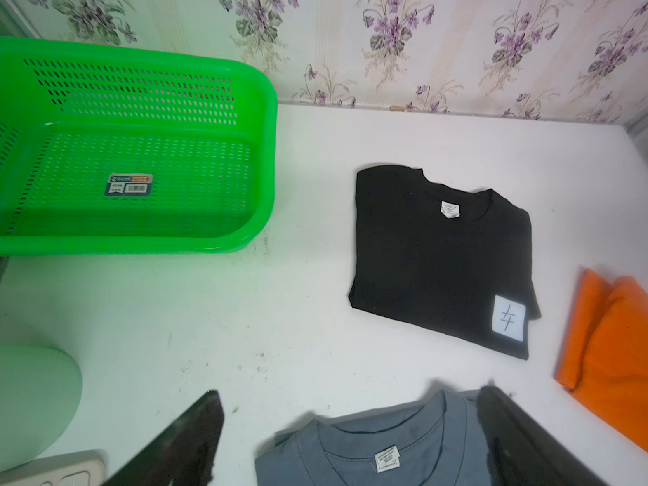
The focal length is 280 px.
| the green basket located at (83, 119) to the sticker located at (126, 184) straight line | 12.1 centimeters |
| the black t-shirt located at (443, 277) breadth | 27.9 centimeters |
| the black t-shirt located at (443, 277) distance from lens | 40.7 centimeters |
